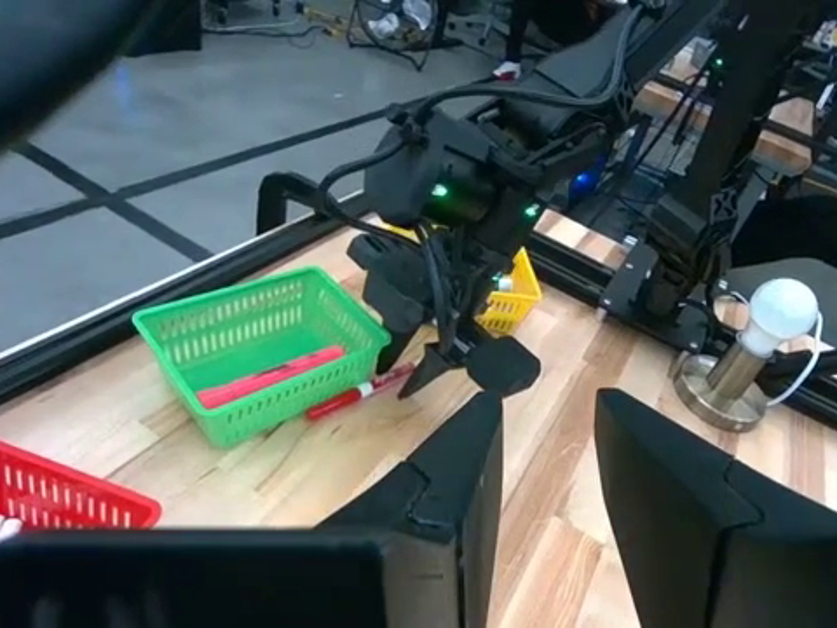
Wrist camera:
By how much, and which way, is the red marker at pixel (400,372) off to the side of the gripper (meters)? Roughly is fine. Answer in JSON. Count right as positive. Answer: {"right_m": -0.10}
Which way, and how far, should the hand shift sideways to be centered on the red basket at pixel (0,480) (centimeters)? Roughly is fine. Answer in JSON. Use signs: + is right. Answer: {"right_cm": -29}
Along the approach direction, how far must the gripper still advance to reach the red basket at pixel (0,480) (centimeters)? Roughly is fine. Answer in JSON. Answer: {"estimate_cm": 16}
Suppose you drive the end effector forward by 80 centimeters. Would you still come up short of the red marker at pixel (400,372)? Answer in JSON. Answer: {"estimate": false}
